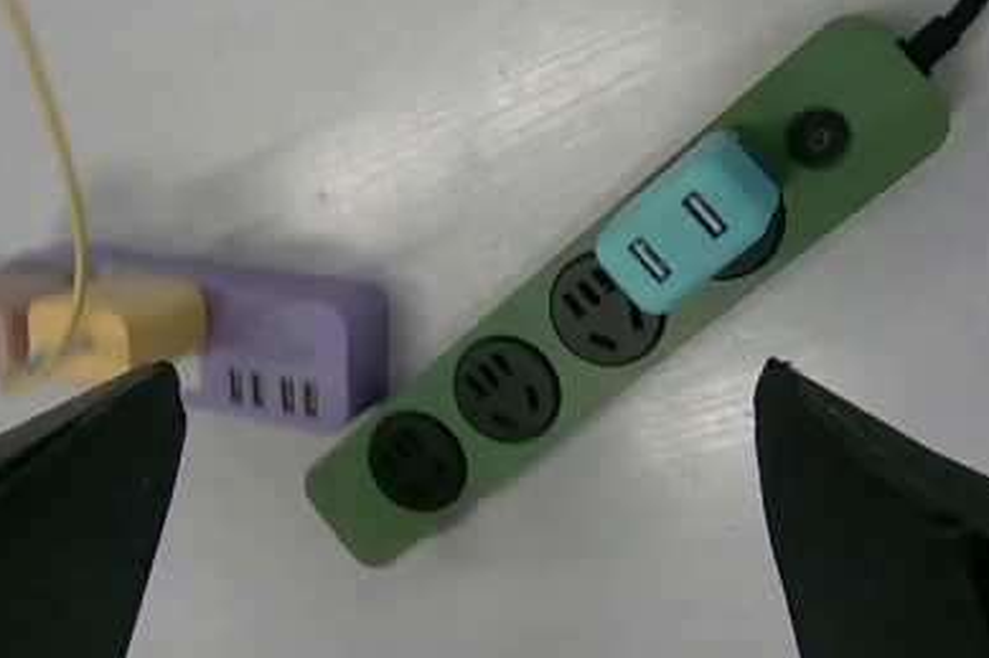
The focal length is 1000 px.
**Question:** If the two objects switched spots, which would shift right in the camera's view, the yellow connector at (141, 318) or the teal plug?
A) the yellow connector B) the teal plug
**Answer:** A

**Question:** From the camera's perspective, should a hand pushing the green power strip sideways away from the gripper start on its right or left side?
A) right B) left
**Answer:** B

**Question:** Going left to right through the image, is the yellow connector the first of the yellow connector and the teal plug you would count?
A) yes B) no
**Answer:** A

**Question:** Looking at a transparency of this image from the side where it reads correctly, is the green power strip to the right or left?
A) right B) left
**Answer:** A

